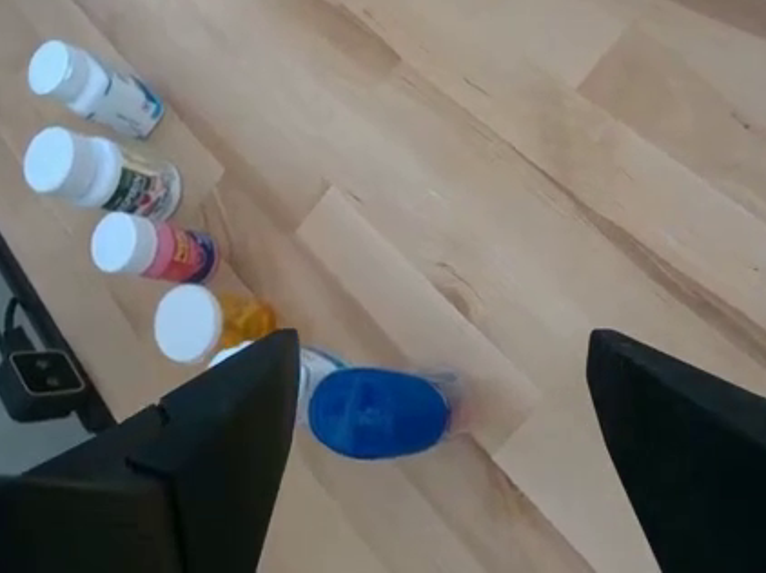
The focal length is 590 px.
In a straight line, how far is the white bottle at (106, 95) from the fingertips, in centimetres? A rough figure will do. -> 40 cm.
